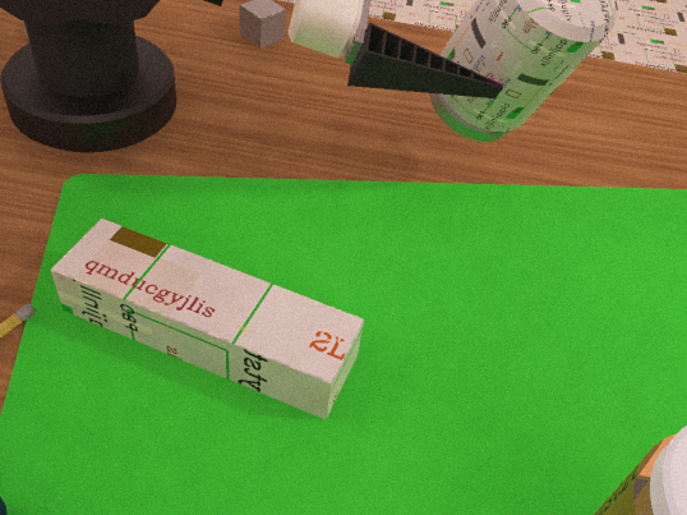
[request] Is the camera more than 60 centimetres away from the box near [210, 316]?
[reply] nope
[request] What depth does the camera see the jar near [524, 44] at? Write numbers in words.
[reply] forty-four centimetres
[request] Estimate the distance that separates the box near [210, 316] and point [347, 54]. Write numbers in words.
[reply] eighteen centimetres
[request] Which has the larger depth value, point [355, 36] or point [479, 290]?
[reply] point [479, 290]
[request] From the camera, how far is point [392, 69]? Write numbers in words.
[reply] forty-four centimetres
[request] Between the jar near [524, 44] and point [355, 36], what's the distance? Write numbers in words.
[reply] ten centimetres
